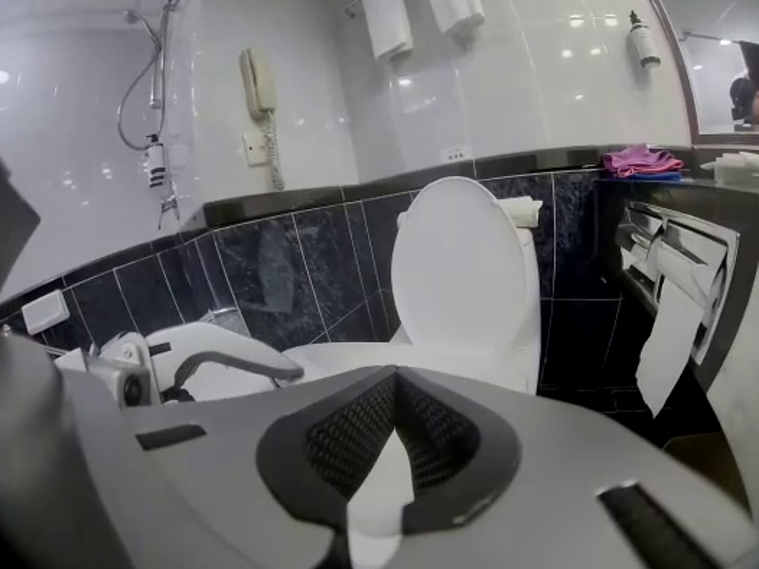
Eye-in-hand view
Operator: Width of the lid located at (x=459, y=259) please. Answer in cm.
Robot: 32.9
Operator: How much distance separates the camera from the lid located at (x=459, y=259)? Answer in cm.
Robot: 52.0
